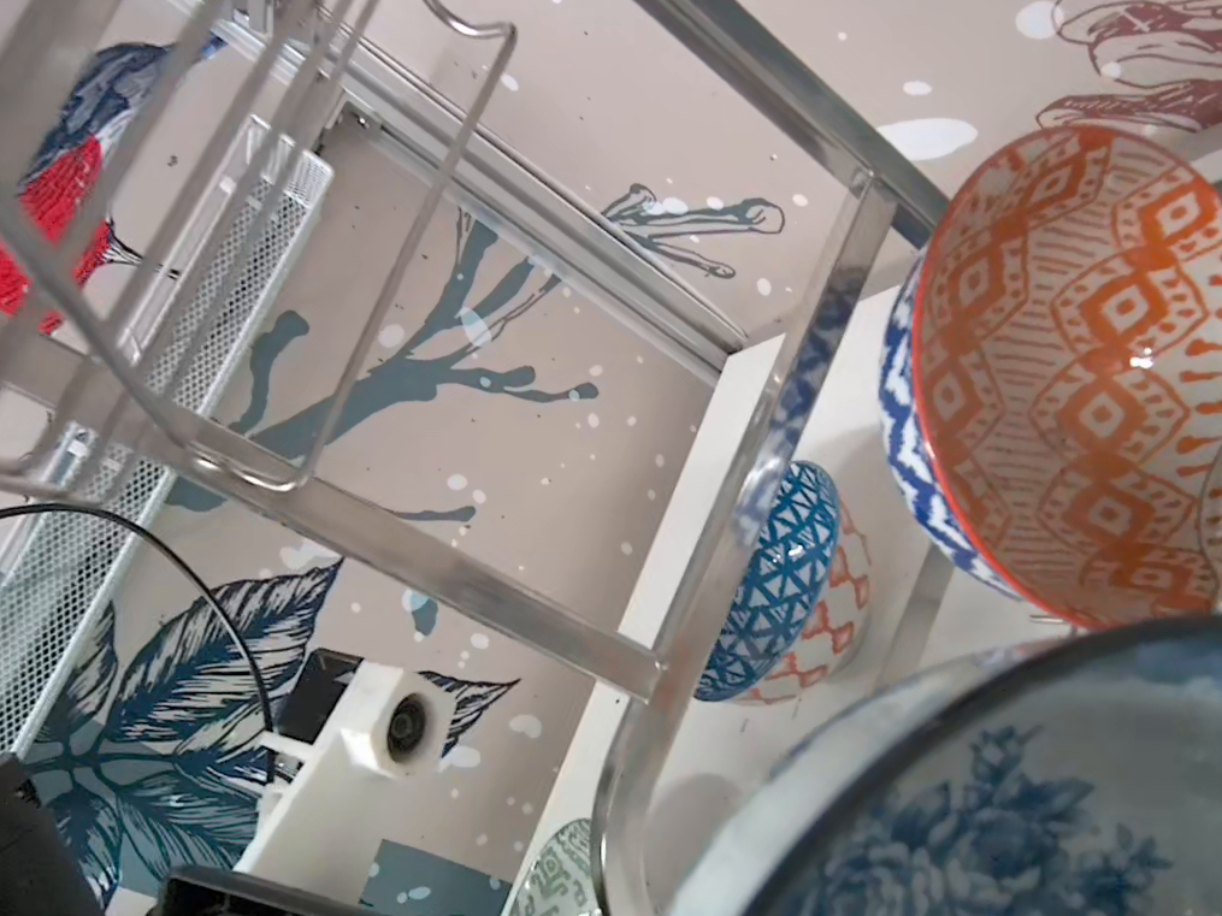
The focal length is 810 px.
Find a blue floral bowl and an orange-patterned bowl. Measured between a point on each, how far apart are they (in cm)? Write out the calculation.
Blue floral bowl: at (791, 563), depth ≈ 33.5 cm
Orange-patterned bowl: at (1104, 343), depth ≈ 23.6 cm
Difference in the image plane ≈ 9.3 cm
Depth difference = 33.5 - 23.6 = 9.9 cm
Total distance = √(difference in the image plane² + depth difference²) = √(9.3² + 9.9²) = 13.6 cm
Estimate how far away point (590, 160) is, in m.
0.59
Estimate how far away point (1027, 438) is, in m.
0.24
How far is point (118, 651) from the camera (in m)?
0.55
